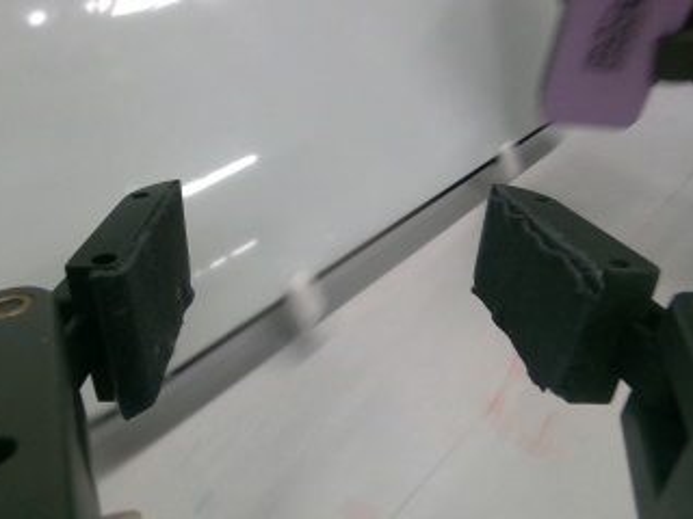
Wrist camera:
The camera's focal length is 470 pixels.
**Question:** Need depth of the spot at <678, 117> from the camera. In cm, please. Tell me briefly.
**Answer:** The depth is 42.2 cm.

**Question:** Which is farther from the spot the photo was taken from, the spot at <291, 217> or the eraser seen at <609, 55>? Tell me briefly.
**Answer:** Farther: the eraser seen at <609, 55>

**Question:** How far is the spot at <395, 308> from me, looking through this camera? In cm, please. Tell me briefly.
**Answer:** The spot at <395, 308> sits about 24.1 cm away.

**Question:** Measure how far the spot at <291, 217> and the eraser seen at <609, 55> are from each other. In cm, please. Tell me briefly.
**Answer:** 17.8 cm or so.

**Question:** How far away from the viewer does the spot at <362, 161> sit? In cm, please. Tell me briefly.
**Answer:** Depth: 22.2 cm.

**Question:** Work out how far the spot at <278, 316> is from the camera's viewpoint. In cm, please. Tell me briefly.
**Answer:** Roughly 22.5 cm from the viewpoint.

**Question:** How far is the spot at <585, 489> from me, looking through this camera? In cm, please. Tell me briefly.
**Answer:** Looks like 19.8 cm.

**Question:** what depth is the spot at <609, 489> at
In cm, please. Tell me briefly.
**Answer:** The depth is 20.0 cm.

